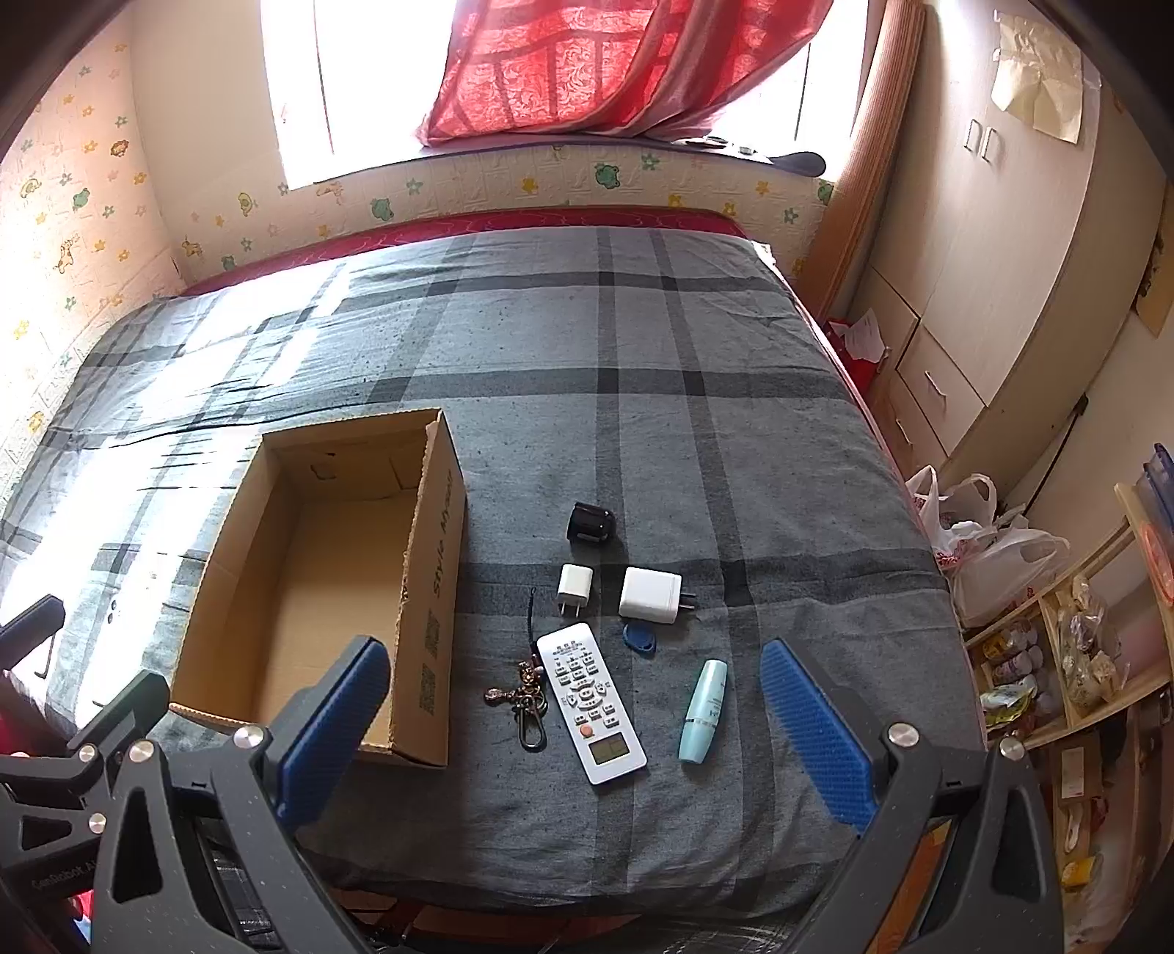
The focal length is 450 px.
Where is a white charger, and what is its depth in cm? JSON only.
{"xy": [654, 597], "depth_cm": 38.0}
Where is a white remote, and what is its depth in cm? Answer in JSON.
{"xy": [601, 730], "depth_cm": 32.2}
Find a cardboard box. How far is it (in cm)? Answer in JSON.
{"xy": [340, 534], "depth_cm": 44.6}
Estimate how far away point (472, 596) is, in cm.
40.5
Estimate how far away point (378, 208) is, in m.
1.084
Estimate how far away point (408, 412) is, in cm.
38.7
